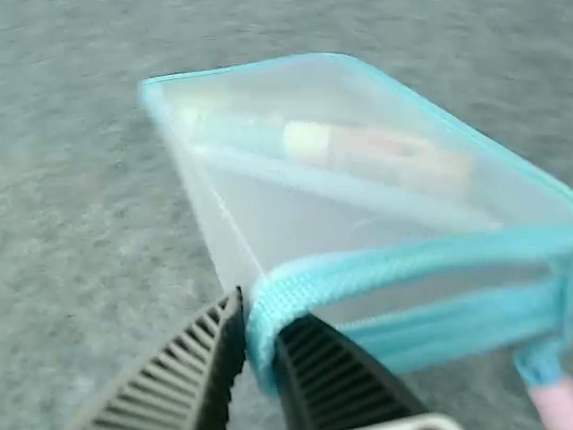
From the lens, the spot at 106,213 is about 9 in away.
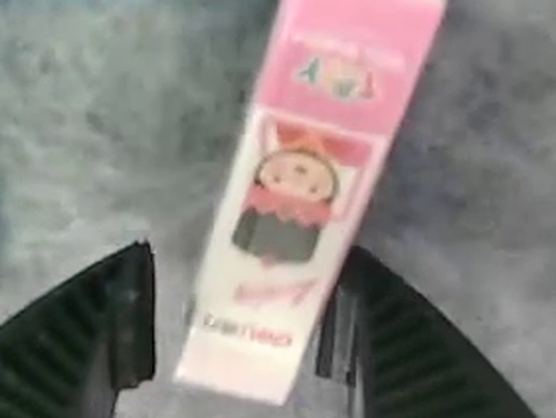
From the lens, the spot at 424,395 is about 4 in away.
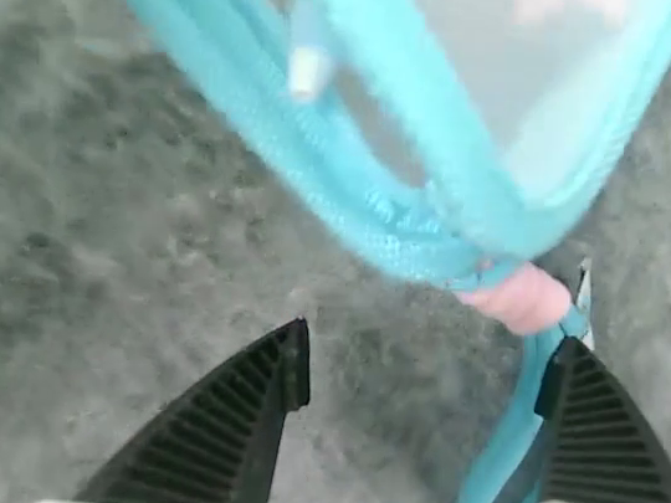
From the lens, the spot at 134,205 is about 6 in away.
